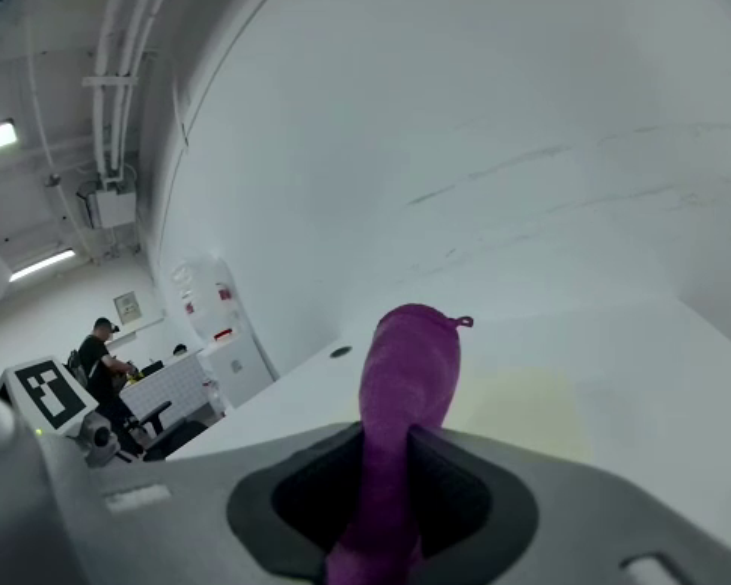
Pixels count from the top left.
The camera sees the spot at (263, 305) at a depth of 106.9 centimeters.
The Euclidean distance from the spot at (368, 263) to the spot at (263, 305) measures 68.9 centimeters.
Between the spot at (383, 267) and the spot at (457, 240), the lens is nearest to the spot at (457, 240).
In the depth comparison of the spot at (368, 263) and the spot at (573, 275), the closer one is the spot at (573, 275).
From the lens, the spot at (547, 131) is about 30.4 centimeters away.
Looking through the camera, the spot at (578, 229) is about 32.2 centimeters away.
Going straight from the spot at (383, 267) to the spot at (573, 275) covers 43.9 centimeters.
